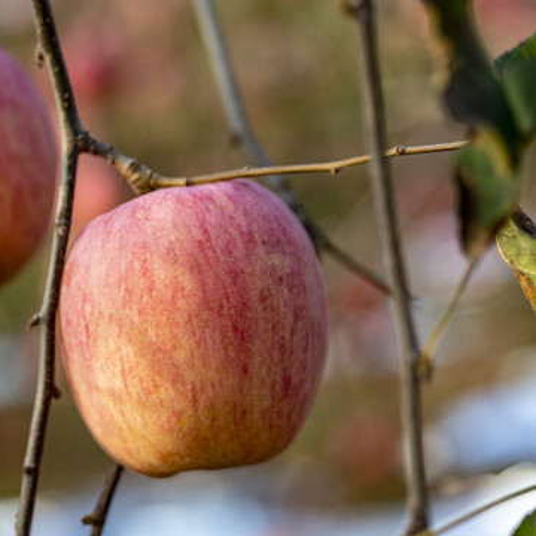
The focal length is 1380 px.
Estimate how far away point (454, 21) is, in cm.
31.1
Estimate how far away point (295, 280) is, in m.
0.417
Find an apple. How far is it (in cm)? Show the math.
Position in the image: (192, 326)
Edge pixels: (168, 475), (216, 183)
Apparent size = √((216 − 168)² + (475 − 183)²) = 296 px
True size ≈ 8.9 cm
Depth = focal length × true size ÷ apparent size = 1380 × 8.9 ÷ 296 = 41.5 cm
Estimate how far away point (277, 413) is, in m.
0.419
